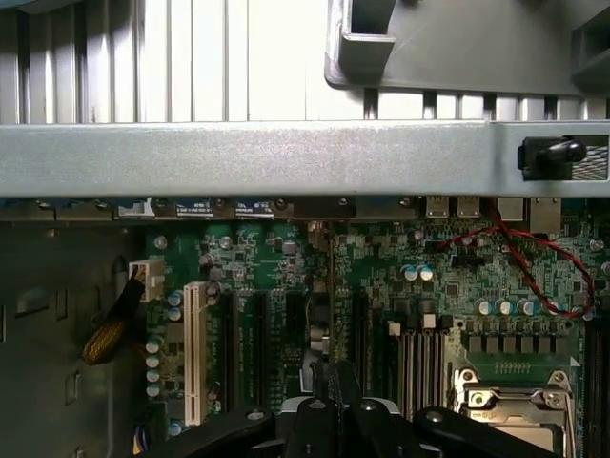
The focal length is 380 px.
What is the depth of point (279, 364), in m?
0.24
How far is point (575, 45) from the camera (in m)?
0.24
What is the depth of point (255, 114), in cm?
25.0
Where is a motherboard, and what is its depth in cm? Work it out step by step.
Location: (268, 296)
Opposite edges: (146, 319), (584, 338)
Apparent span = √((584 − 146)² + (338 − 319)²) = 438 px
Real span ≈ 27.5 cm
Distance from the camera = focal length × real span / apparent span = 380 × 27.5 / 438 = 23.9 cm
